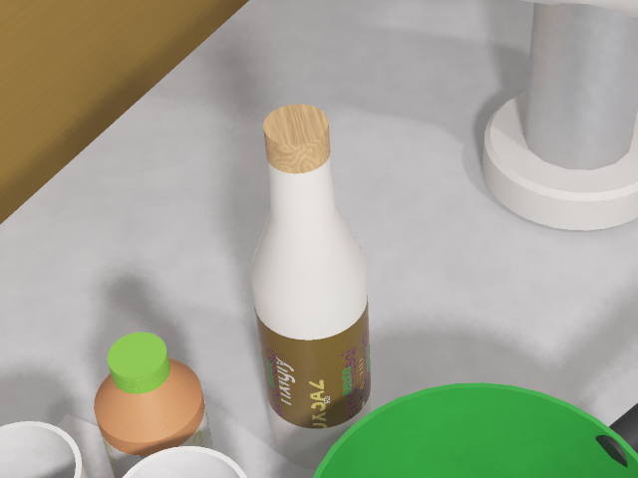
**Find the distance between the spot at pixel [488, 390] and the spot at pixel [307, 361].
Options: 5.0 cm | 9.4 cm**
9.4 cm

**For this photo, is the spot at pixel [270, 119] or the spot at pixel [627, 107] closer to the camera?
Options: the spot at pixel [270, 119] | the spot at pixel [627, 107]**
the spot at pixel [270, 119]

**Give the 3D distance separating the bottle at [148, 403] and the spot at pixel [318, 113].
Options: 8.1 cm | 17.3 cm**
17.3 cm

